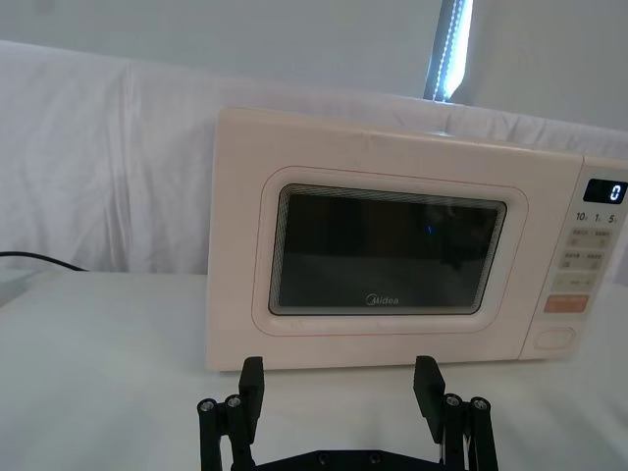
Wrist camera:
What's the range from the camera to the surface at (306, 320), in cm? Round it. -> Roughly 37 centimeters from the viewpoint.
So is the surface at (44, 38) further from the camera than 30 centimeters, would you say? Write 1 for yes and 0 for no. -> 1
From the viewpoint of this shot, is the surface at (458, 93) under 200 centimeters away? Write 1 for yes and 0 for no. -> 1
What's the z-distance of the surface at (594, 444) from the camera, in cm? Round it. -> It's 35 centimeters away.
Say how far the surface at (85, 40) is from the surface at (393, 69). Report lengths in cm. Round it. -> Just about 63 centimeters.
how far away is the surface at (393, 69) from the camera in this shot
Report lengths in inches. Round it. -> Approximately 35 inches.
